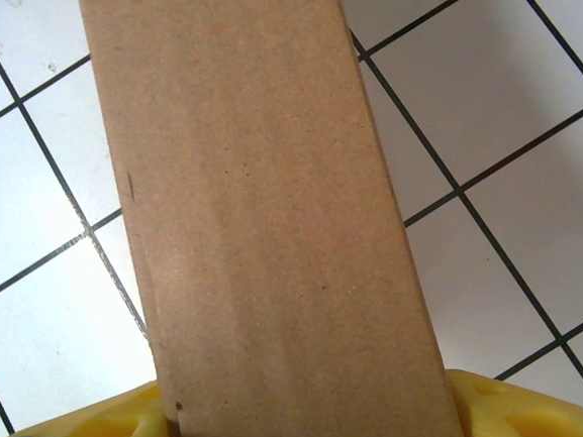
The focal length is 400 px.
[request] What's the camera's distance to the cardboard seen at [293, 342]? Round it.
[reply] Around 0.07m.
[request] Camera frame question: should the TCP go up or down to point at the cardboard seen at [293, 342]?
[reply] Up.
